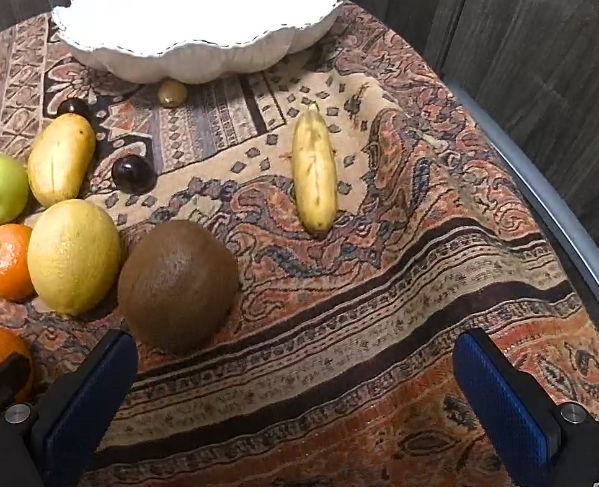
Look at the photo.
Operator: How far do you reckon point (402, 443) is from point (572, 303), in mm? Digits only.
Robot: 132
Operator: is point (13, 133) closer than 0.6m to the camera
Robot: yes
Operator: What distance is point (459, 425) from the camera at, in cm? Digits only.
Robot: 14.4
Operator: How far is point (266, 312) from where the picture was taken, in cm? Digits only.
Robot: 20.3
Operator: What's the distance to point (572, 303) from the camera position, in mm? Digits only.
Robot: 188
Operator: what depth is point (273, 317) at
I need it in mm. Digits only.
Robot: 202
